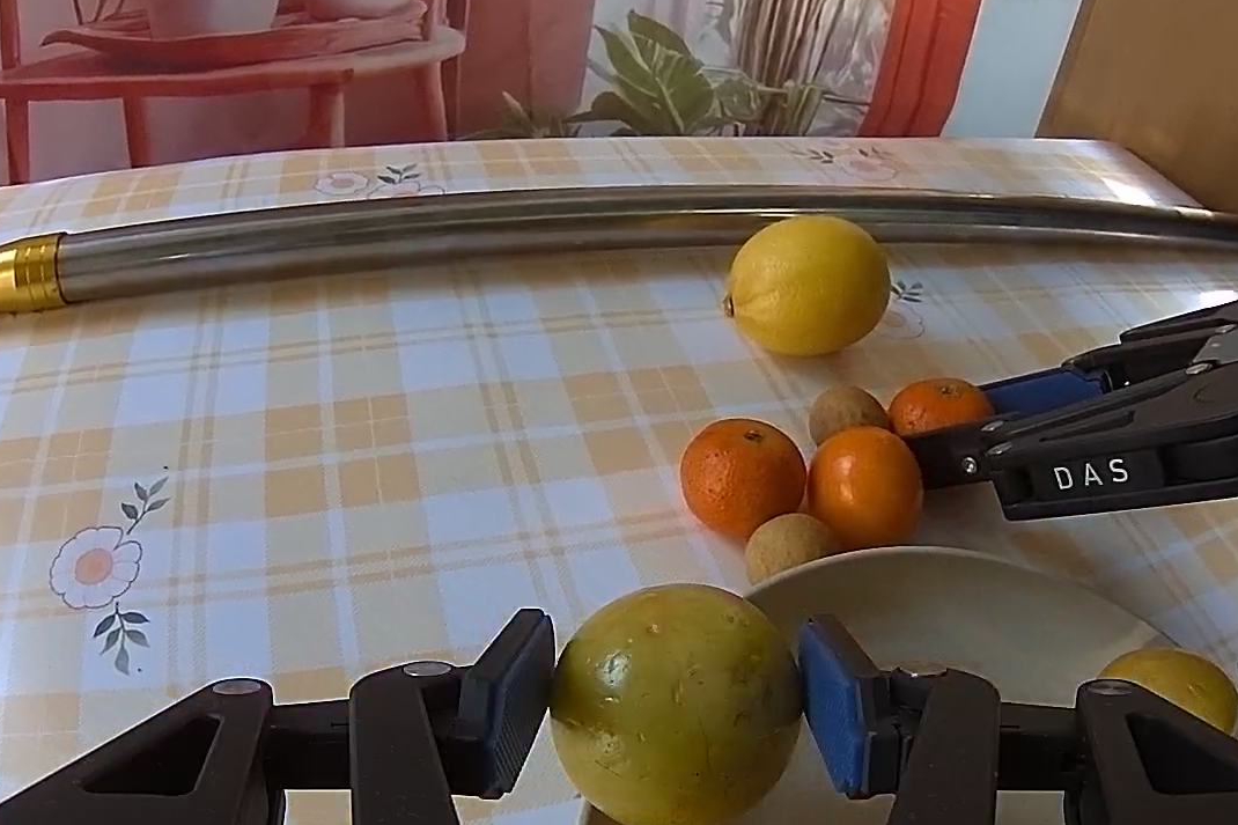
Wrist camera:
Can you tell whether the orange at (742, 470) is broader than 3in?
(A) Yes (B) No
B
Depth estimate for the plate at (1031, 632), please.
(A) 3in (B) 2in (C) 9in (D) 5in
C
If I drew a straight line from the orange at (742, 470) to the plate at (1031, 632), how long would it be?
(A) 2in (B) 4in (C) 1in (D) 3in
B
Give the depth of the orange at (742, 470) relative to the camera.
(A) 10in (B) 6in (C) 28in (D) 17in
A
